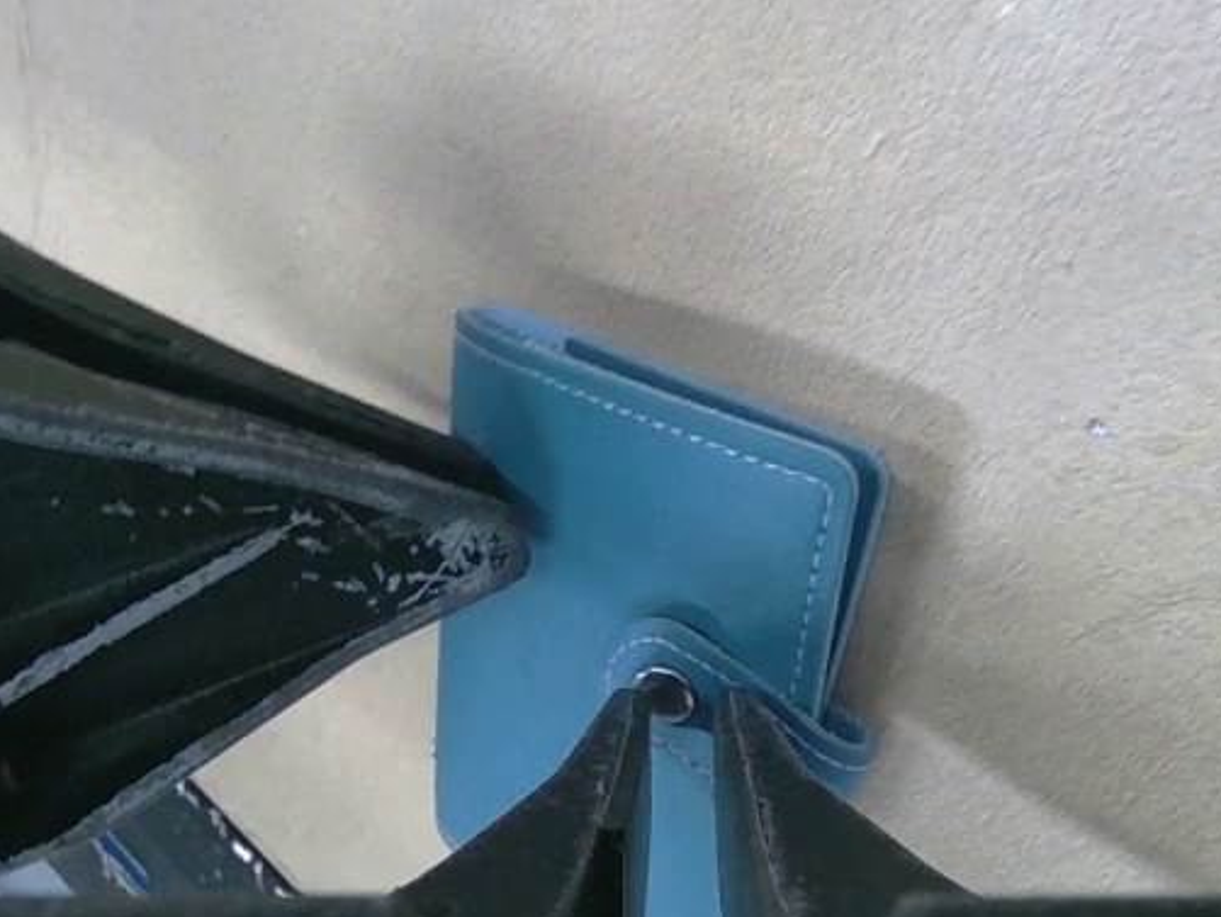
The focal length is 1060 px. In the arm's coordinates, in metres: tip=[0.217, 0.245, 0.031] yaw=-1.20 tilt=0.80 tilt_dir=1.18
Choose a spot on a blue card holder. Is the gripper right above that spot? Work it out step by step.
Blue card holder: pixel (704, 509)
Going straight down, the gripper lands at: (694, 697)
Error right in the picture ≈ 0.000 m
Error up in the picture ≈ 0.027 m
Picture right, in the arm's axes = (cos(yaw), sin(yaw)) = (cos(-1.20), sin(-1.20)) = (0.362, -0.932)
Picture up, in the arm's axes = (-sin(yaw), cos(yaw)) = (0.932, 0.362)
Move = error right * picture right + error up * picture up = 0.000 * (0.362, -0.932) + 0.027 * (0.932, 0.362) = (0.025, 0.010) m
Target = tip + move = (0.217, 0.245) + (0.025, 0.010) = (0.242, 0.255) m
Distance to move = sqrt(0.025^2 + 0.010^2) = 0.027 m
Lined up (within 0.02 m)? 0.027 >= 0.02, so no
